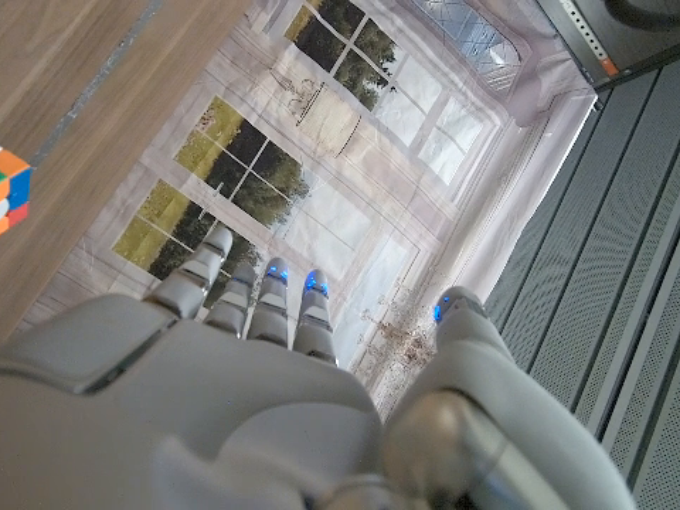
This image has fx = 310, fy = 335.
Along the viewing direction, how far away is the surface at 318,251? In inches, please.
~27 in
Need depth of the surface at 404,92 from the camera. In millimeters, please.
~771 mm
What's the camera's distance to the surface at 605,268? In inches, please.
~59 in
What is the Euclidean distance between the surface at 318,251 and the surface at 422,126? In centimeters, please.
~38 cm
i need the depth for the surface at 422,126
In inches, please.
~31 in
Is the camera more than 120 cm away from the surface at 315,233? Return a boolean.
False
